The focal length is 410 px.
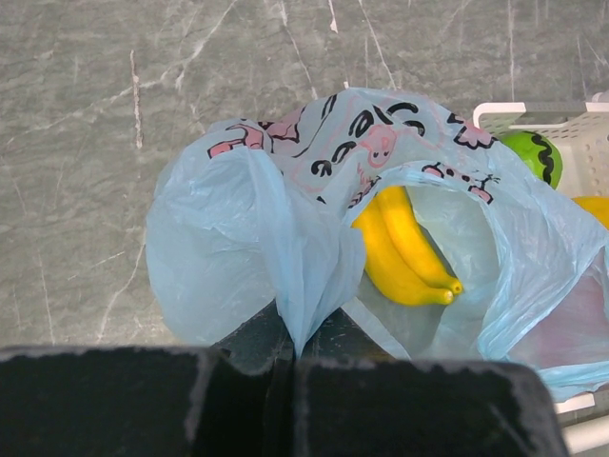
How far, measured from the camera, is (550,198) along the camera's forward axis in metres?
0.287

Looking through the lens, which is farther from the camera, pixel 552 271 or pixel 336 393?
pixel 552 271

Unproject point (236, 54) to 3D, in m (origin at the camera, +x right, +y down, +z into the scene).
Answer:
(-0.072, -0.186, 0.445)

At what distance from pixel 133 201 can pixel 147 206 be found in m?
0.013

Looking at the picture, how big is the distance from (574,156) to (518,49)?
0.161 metres

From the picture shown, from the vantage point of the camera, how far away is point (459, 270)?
1.141 feet

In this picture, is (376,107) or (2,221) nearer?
(376,107)

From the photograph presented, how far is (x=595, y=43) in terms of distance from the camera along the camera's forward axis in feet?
1.838

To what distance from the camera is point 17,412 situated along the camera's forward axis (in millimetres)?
32

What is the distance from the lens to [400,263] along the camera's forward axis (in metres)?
0.387

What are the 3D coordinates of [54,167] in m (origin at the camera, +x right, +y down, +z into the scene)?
(-0.228, -0.056, 0.386)

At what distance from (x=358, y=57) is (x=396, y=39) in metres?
0.059

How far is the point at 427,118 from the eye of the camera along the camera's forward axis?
313 millimetres

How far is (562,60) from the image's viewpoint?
1.774ft

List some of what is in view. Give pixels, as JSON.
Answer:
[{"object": "plastic bag", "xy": [240, 238]}]

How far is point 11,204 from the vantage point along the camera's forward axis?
37.3 centimetres

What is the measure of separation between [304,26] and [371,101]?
0.216 metres

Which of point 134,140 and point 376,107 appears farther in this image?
point 134,140
